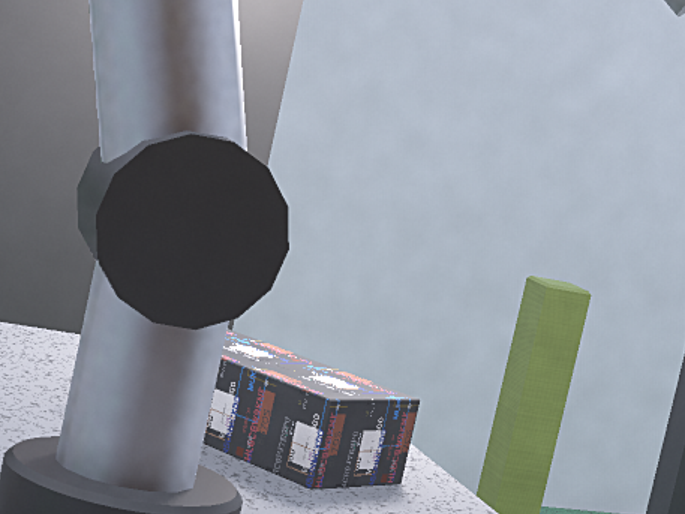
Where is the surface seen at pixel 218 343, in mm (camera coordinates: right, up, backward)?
(-63, -44, -982)

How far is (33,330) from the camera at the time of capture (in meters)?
1.523

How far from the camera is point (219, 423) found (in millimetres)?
1251

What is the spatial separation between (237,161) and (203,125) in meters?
0.027

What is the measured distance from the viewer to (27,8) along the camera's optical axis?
71.76 inches

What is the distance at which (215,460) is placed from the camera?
4.006 ft

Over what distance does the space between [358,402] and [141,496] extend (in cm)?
28.2

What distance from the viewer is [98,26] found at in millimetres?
951

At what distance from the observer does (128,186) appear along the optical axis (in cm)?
92.7

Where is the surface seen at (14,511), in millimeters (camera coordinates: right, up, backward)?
(-163, -127, -963)

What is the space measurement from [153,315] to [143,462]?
0.260ft

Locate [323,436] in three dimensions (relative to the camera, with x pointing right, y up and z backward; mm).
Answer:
(-12, -111, -1196)

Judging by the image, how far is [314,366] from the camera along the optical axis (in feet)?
4.260

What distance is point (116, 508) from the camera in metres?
0.941

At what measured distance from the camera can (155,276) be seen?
3.075ft
